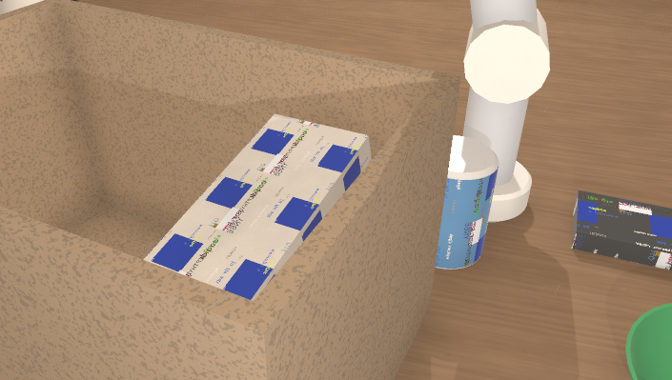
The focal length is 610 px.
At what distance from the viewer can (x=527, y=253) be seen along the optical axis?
23.75 inches

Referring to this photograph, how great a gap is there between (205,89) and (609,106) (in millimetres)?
633

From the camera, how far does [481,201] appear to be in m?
0.54

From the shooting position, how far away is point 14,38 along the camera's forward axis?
51.2 cm

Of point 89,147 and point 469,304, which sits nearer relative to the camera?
point 469,304

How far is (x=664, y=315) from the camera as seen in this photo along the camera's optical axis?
47.9 centimetres

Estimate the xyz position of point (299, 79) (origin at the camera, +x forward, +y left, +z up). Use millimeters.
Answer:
(463, 28, 84)

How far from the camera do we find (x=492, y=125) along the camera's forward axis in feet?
1.97

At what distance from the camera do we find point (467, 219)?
545mm

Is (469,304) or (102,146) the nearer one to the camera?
(469,304)

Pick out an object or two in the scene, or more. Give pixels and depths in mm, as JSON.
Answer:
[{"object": "box", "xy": [641, 233], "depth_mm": 596}]

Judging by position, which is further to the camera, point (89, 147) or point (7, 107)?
point (89, 147)

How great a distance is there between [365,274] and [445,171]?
0.15 m

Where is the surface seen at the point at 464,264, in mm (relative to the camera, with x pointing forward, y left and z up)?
(576, -122, -70)

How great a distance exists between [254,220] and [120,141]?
0.29 meters

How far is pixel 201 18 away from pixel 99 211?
638 mm

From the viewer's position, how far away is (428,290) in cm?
51.5

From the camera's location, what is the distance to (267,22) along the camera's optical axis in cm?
116.2
